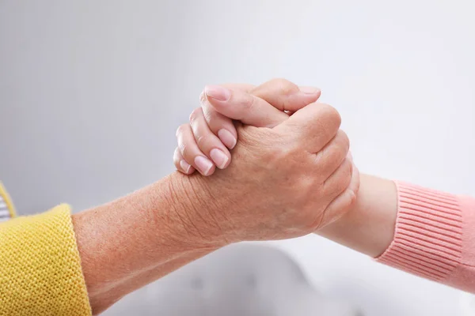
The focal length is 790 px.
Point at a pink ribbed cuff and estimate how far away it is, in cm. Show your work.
Pixel: (425, 233)
Endpoints: (425, 277), (426, 189)
Size in pixels = √((426 - 425)² + (277 - 189)²) = 88 px
Real size ≈ 7.3 cm
Depth = focal length × real size / size in pixels = 790 × 7.3 / 88 = 65.5 cm
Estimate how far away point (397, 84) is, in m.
0.821
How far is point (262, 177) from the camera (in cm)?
56.8
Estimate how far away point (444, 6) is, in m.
0.795
